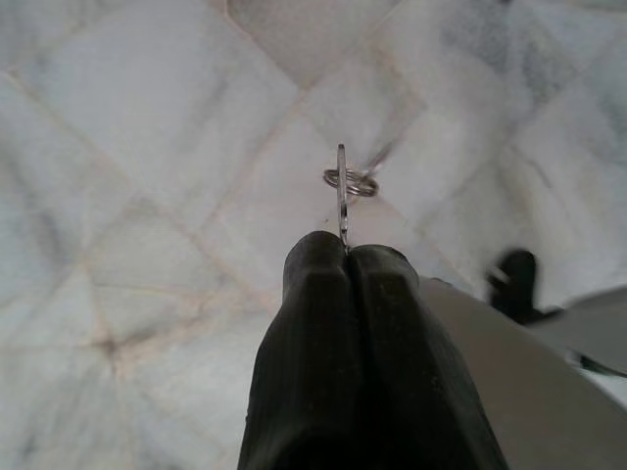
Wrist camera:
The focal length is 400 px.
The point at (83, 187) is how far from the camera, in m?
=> I'd estimate 0.627 m.
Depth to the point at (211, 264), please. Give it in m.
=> Its depth is about 0.634 m.
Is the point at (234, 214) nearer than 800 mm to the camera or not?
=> yep
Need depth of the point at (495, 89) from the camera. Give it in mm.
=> About 636 mm from the camera.
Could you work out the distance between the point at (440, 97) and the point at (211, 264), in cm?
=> approx 44.8 cm
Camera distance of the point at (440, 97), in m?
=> Maybe 0.634 m.
